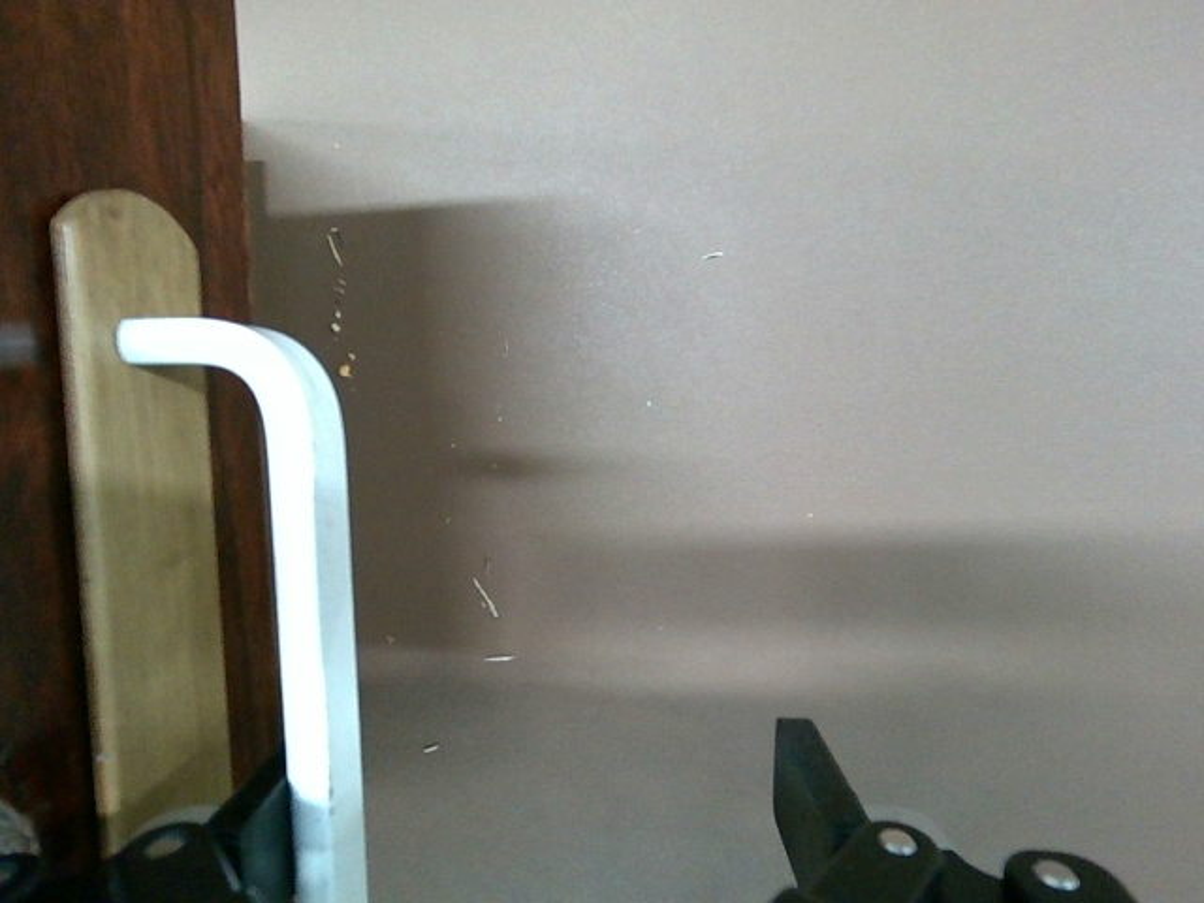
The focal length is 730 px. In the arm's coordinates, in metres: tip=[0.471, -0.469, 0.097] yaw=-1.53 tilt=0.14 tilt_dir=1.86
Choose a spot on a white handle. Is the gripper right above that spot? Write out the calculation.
White handle: pixel (290, 386)
Going straight down, the gripper lands at: (619, 595)
Offset right in the image ~ -0.033 m
Offset up in the image ~ 0.079 m
Image right, in the arm's axes = (cos(yaw), sin(yaw)) = (cos(-1.53), sin(-1.53)) = (0.041, -0.999)
Image up, in the arm's axes = (-sin(yaw), cos(yaw)) = (0.999, 0.041)
Move = offset right * image right + offset up * image up = -0.033 * (0.041, -0.999) + 0.079 * (0.999, 0.041) = (0.078, 0.036) m
Goal = tip + move = (0.471, -0.469) + (0.078, 0.036) = (0.549, -0.433) m
Distance to move = sqrt(0.078**2 + 0.036**2) = 0.086 m
Lined up (within 0.02 m)? 0.086 >= 0.02, so no
